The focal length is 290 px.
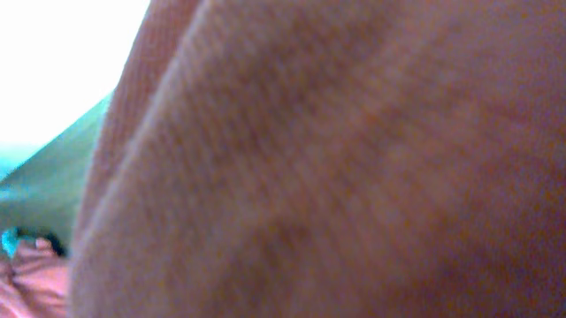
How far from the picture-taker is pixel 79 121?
574 millimetres

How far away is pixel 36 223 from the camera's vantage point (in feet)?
2.269

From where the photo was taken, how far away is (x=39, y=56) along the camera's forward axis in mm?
381

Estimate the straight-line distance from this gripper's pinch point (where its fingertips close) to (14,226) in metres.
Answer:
0.981

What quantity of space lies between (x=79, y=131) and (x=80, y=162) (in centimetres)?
6.5

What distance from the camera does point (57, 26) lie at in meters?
0.345

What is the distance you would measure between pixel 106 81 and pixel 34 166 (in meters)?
0.382

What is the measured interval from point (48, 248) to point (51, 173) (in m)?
0.167

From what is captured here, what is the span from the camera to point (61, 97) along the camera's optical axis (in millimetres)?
493

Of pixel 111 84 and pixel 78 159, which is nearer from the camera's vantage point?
pixel 111 84

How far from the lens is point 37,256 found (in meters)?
0.608

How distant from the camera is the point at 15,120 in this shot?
0.519 meters

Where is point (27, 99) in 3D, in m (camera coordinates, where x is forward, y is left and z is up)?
(0.468, 0.416, 0.097)

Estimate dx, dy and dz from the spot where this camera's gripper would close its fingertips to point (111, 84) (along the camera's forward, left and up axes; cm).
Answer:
(40.9, 29.8, 16.5)

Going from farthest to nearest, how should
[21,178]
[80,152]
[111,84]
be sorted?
1. [21,178]
2. [80,152]
3. [111,84]

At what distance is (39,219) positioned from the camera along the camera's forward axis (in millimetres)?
685

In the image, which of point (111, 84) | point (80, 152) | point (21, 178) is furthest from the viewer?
point (21, 178)

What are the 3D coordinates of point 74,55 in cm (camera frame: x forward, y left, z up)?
(40.1, 29.1, 14.5)

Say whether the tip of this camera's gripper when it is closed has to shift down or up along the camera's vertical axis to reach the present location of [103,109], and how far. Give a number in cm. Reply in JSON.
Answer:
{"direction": "up", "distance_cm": 12.6}

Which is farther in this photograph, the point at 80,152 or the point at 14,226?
the point at 14,226

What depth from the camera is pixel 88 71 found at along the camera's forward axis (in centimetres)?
44.7

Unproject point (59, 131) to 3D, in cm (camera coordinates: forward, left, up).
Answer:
(61.3, 47.6, 5.8)

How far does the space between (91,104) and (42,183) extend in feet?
0.926

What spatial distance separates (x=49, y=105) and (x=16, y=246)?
413mm

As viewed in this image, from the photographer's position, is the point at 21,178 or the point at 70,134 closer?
the point at 70,134

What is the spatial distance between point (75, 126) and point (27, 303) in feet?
1.143
